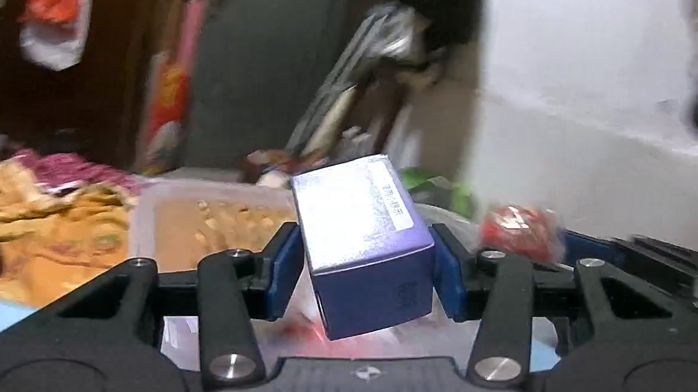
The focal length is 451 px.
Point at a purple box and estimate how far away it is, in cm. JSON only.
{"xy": [364, 247], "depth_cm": 13.0}
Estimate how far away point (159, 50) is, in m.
2.248
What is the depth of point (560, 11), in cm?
99.8
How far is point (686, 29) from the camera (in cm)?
67.5
